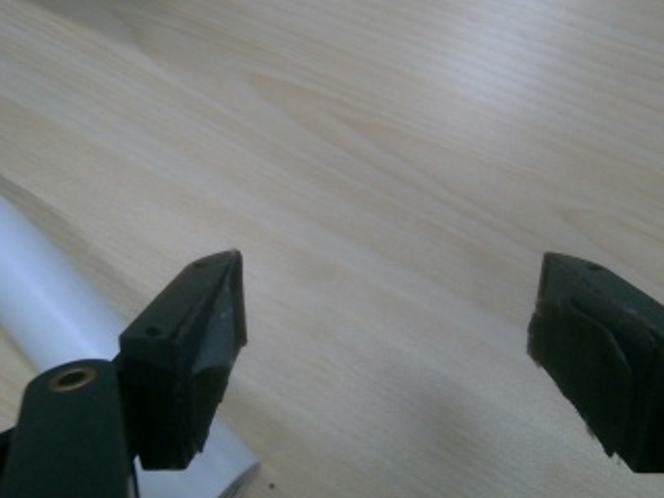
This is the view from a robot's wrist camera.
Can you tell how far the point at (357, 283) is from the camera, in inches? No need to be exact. 6 inches
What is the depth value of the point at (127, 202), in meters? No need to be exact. 0.18 meters
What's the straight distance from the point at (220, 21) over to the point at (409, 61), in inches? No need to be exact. 4 inches
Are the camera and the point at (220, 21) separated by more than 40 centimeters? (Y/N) N
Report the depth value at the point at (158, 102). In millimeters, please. 202 millimeters
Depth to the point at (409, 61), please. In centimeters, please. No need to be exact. 21 centimeters
